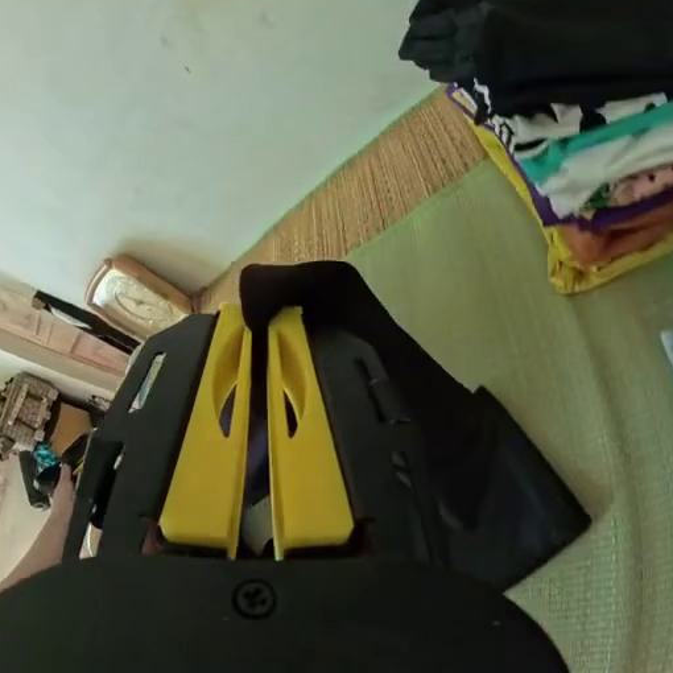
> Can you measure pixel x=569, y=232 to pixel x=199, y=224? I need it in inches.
38.4 inches
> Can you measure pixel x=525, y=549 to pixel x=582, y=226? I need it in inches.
12.6 inches
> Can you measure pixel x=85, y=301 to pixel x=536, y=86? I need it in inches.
60.8 inches
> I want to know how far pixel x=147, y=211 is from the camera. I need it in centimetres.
95.9 centimetres
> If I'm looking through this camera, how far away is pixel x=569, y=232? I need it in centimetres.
32.0 centimetres
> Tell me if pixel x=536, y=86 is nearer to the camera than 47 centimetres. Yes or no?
yes
